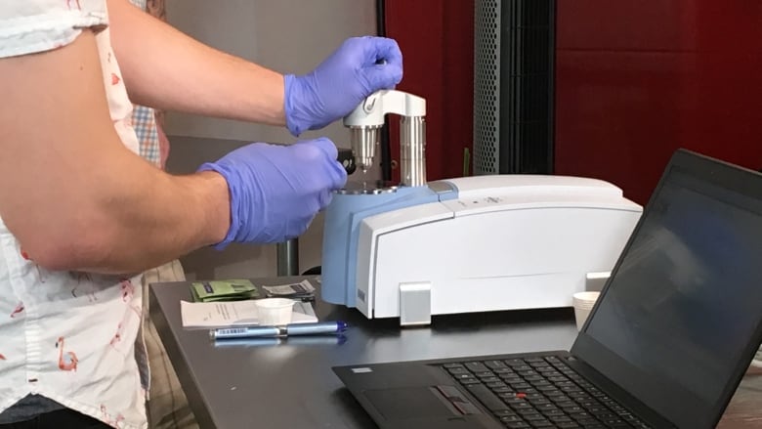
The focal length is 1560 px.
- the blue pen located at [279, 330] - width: 1 cm
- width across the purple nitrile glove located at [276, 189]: 10 cm
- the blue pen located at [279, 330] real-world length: 14 cm
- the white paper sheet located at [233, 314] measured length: 14 cm
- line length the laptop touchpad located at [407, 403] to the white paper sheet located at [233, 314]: 35 cm
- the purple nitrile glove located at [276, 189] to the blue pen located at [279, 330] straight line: 16 cm
